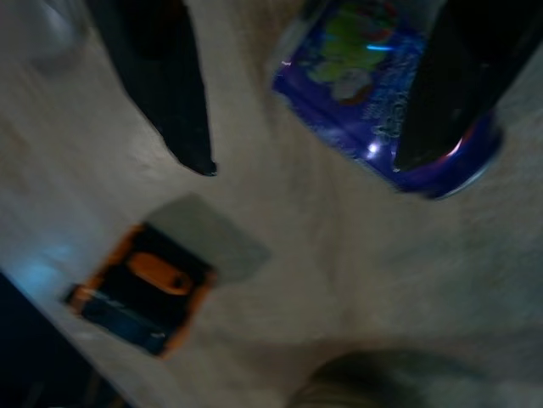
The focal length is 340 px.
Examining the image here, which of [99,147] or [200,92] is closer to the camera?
[200,92]

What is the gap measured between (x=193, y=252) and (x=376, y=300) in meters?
0.156

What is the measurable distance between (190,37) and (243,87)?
12.2cm

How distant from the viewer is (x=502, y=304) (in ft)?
0.774

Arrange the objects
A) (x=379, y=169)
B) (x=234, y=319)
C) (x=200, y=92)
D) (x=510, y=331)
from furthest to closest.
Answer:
(x=234, y=319) > (x=510, y=331) > (x=379, y=169) > (x=200, y=92)

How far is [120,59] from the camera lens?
0.218 feet

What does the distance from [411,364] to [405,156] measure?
0.840ft

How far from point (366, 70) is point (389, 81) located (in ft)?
0.034

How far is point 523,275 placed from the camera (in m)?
0.219

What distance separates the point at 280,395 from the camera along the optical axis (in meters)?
0.401

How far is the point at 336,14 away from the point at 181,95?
0.091 m

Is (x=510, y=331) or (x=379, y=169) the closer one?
(x=379, y=169)

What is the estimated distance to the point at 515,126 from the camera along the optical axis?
16.8 cm

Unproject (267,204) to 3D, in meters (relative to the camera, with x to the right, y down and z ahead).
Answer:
(-0.002, -0.005, 0.236)

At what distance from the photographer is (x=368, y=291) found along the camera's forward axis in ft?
0.853

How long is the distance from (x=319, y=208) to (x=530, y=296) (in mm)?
155

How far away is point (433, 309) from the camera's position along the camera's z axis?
254 millimetres

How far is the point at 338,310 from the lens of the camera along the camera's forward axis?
11.08 inches

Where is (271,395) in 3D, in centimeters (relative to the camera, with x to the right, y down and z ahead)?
(0.1, 22.3, 40.7)

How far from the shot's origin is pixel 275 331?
0.326 m

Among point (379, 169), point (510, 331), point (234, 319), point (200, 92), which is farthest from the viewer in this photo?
point (234, 319)

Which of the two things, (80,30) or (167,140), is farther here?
(80,30)

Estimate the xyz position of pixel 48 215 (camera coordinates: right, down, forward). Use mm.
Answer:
(-215, 4, 324)
